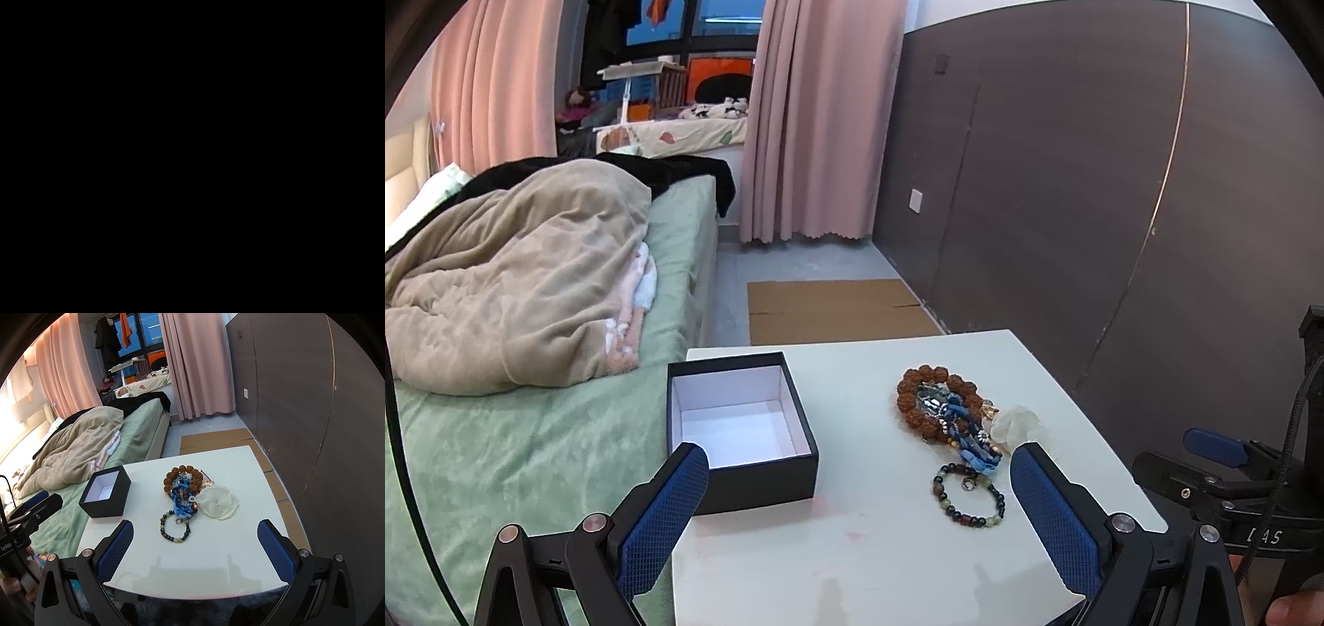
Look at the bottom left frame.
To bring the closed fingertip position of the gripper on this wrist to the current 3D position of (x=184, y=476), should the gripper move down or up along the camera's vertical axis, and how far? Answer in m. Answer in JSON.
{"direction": "up", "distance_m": 0.042}

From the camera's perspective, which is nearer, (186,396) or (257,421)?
(257,421)

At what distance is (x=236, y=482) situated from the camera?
0.32 m

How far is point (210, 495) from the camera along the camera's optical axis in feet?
0.91

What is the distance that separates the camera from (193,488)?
30.3 centimetres

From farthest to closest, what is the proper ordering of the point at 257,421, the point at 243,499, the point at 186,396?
the point at 186,396, the point at 257,421, the point at 243,499

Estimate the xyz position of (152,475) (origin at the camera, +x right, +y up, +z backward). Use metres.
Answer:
(-0.113, 0.010, -0.393)

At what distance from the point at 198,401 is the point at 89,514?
64.25 inches

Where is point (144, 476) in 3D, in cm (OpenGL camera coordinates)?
(-13.8, 0.6, -39.4)

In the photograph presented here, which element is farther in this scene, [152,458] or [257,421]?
[257,421]

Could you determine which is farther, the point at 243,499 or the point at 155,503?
the point at 155,503

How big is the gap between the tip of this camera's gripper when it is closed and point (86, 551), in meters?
0.09

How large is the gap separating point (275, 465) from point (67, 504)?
1.15 m

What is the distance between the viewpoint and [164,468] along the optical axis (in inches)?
15.90

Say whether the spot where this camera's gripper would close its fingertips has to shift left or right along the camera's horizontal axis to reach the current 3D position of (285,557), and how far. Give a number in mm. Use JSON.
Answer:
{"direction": "right", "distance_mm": 49}

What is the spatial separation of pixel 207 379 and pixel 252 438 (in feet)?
2.75

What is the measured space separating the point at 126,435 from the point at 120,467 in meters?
0.43

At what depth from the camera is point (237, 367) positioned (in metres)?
1.18

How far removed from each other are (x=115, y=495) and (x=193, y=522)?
0.18 metres

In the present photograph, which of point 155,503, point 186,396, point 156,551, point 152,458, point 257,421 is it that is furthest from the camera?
point 186,396

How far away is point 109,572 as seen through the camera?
0.206 feet

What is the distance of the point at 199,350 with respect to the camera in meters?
1.12

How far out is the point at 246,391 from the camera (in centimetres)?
116.1

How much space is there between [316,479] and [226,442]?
0.88 meters

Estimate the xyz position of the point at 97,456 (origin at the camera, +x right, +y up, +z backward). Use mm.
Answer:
(-388, 91, -498)

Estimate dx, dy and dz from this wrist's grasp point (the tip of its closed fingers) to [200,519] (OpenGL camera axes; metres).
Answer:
(0.009, -0.041, -0.142)

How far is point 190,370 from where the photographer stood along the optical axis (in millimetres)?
1282
